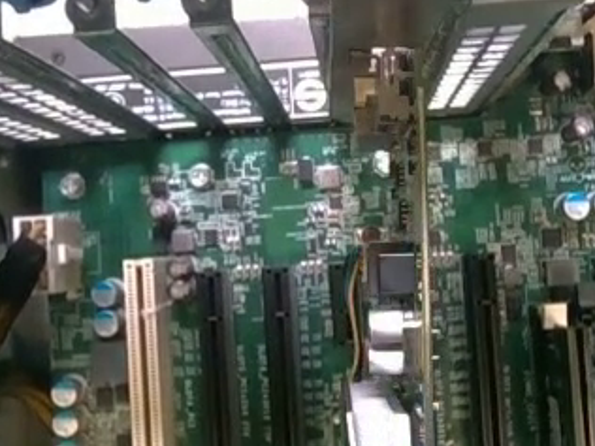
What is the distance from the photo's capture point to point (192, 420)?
0.234 metres

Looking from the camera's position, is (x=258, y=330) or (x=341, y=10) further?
(x=258, y=330)

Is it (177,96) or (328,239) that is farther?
(328,239)

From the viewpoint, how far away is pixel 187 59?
0.155m

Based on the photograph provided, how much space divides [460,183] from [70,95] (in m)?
0.120

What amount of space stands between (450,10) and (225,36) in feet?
0.136

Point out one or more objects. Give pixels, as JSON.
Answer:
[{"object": "gpu", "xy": [422, 311]}]

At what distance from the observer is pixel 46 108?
184 millimetres

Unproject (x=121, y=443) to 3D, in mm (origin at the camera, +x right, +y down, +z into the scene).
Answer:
(-55, 69, 236)

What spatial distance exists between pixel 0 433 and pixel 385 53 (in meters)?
0.159

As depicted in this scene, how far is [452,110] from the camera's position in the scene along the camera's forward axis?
0.221m

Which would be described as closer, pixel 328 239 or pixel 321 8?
pixel 321 8

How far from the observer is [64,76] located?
160mm

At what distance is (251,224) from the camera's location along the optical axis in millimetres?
236

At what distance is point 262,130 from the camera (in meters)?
0.237

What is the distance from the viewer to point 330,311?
0.762 ft

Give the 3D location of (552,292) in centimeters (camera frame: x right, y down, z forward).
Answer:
(7.8, 2.1, 22.5)

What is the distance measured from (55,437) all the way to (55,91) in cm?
11.9
